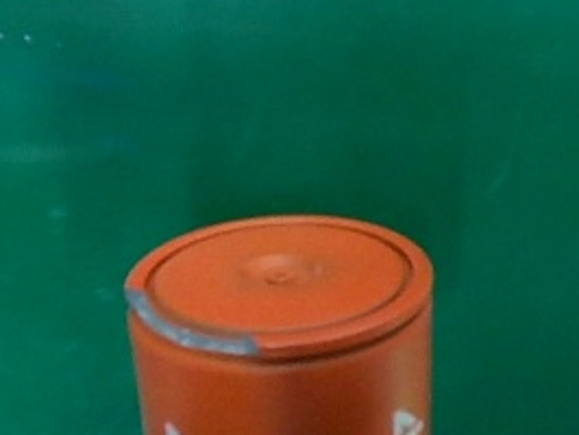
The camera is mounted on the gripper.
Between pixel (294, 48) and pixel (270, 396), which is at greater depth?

Pixel (294, 48).

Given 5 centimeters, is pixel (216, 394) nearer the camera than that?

No.

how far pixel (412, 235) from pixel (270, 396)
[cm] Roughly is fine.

9 centimeters.

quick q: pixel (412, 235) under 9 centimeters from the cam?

No.

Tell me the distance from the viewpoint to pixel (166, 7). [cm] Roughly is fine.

18 centimeters.

